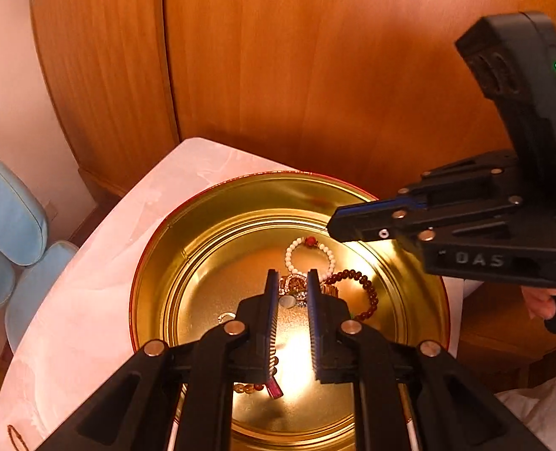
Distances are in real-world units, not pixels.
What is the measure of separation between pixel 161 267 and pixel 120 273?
0.091 metres

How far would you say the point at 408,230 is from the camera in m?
0.112

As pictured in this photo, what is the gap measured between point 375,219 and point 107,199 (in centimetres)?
116.3

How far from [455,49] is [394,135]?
162 mm

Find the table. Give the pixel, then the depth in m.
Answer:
(83, 318), 0.227 m

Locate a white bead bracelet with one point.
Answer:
[290, 253]

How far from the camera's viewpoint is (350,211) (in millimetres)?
153

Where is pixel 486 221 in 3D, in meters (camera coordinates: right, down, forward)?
(0.086, 0.000, 0.082)

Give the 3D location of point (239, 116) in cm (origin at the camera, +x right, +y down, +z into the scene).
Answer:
(-7.1, -19.5, 43.1)

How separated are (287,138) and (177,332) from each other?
0.345 metres

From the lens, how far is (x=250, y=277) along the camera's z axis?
10.89 inches

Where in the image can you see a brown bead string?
(16, 444)

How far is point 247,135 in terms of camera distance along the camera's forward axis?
1.504ft

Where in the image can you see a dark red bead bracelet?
(368, 282)

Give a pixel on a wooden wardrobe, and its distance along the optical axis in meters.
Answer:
[337, 65], 0.296 meters

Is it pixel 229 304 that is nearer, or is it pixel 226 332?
pixel 226 332

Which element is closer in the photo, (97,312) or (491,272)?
(491,272)

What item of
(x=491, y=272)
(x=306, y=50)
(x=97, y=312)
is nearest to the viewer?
(x=491, y=272)

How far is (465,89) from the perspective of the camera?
0.234 meters

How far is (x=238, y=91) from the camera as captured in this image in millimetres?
393

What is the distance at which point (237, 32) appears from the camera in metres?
0.307

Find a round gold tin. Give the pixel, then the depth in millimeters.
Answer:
(210,200), 255 millimeters

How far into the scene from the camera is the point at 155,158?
59.7 centimetres
